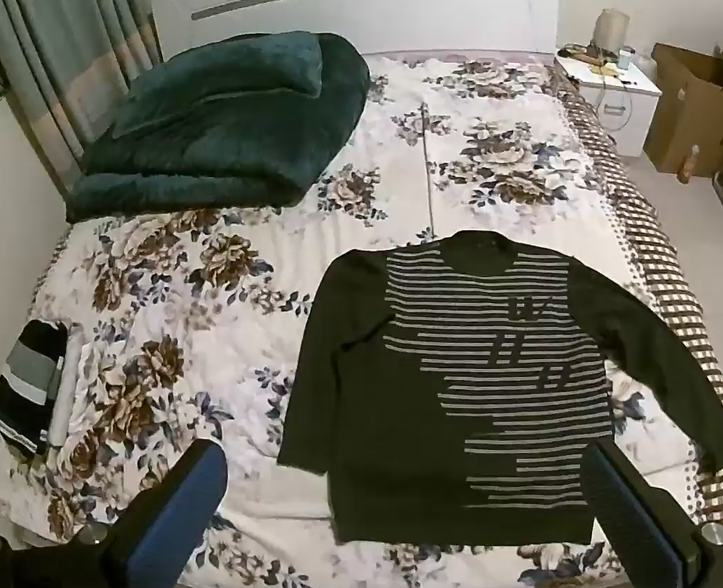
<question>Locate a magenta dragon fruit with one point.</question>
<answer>Magenta dragon fruit not found</answer>
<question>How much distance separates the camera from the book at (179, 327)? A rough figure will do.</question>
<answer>Book not found</answer>
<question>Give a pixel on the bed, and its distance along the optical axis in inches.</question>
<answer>(259, 549), 23 inches</answer>
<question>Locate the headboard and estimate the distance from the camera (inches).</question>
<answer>(357, 3), 57 inches</answer>
